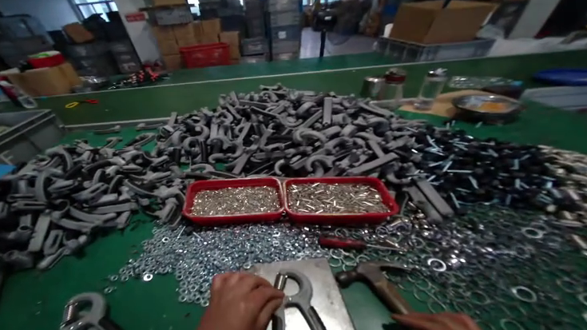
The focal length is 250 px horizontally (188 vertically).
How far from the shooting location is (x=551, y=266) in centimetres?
48.4

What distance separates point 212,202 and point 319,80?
4.434 feet

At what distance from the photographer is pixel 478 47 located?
1.642 m

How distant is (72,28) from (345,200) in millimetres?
4873

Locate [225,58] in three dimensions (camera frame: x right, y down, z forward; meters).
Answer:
(-0.988, -2.070, 3.392)

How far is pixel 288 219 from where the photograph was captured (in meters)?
0.516

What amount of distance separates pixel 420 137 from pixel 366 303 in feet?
1.692

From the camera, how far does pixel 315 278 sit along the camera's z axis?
41.6cm

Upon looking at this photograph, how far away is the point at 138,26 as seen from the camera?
3.266 meters

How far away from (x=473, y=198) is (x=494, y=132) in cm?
42.4

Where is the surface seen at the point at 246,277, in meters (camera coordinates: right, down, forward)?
(-0.067, 0.206, 0.345)

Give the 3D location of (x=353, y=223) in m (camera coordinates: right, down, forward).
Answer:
(0.108, 0.149, 0.512)

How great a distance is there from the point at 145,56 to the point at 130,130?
3.996m

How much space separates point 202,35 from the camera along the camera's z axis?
330.6cm

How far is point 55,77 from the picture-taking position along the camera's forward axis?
125.6 cm

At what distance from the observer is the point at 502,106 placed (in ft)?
3.074

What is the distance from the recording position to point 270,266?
16.98 inches
